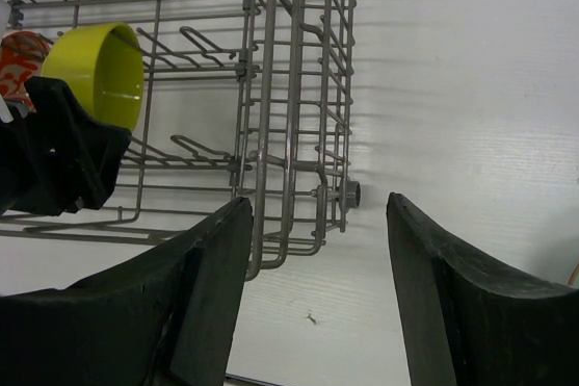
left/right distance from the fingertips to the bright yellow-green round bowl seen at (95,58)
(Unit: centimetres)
left 16.9 centimeters
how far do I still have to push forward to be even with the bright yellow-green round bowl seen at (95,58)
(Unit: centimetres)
16.4 centimeters
